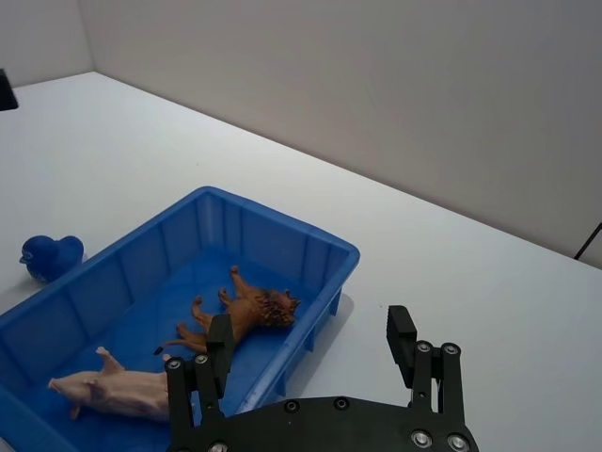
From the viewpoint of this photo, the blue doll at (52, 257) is 13.6 inches away.
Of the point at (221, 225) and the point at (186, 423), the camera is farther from the point at (221, 225).
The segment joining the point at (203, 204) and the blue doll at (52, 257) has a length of 5.8 inches.
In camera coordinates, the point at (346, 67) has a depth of 20.2 inches.
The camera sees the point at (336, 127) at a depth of 22.4 inches.
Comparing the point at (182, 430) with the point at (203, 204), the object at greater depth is the point at (203, 204).
